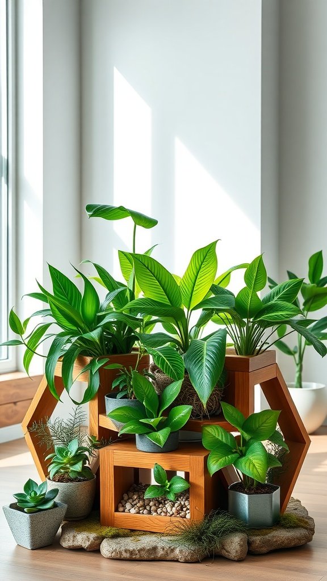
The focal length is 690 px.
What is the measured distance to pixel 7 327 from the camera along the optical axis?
151 inches

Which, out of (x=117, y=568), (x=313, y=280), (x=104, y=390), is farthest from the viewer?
(x=313, y=280)

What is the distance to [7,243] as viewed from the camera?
3.91 meters

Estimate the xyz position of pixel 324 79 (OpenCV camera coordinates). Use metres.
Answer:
(0.93, -1.22, 4.03)

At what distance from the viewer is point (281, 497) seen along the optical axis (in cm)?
224

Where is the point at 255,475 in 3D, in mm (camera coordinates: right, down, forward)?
(257, 515, 1933)

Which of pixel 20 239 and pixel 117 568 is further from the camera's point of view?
pixel 20 239

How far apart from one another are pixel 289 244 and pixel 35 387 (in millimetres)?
1682

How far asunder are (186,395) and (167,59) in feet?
8.02

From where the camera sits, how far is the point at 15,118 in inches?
155

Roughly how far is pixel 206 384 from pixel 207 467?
28 cm

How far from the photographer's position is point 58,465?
85.2 inches

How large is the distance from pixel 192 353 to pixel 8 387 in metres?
1.89

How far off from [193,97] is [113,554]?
2689mm

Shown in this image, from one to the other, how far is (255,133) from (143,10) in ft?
3.39

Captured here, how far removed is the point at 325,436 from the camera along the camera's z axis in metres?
3.72

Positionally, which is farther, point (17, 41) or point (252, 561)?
point (17, 41)

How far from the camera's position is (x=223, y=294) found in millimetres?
2148

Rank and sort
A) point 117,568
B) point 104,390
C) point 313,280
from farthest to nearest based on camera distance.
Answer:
point 313,280, point 104,390, point 117,568

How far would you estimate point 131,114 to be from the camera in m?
4.10

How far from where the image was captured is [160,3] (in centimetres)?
400

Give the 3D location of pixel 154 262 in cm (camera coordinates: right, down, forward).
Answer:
(-3, -8, 212)
